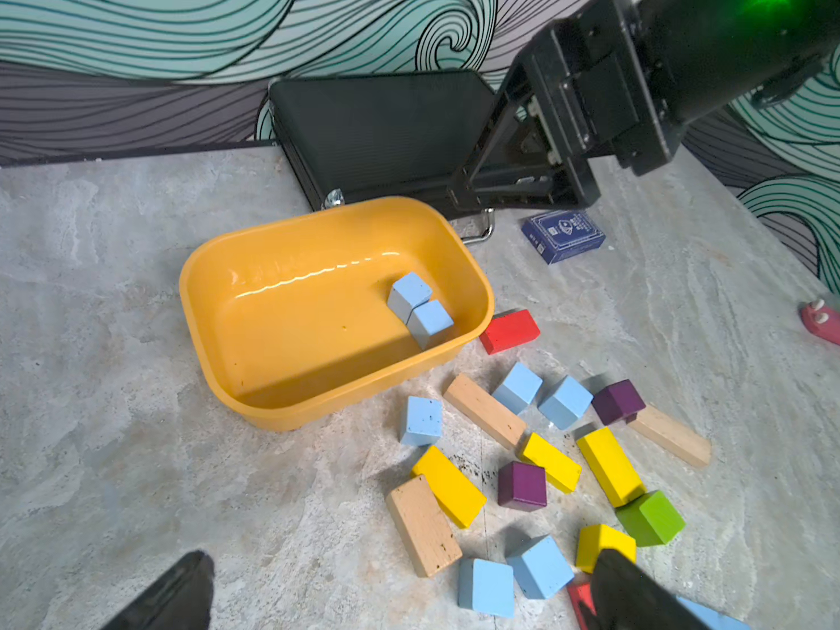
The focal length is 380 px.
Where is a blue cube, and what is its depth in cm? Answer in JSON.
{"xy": [565, 404], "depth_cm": 34.4}
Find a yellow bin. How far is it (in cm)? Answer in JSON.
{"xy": [301, 340], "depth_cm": 35.6}
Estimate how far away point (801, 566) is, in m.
0.344
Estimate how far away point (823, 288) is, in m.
0.550
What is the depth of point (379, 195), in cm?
38.1
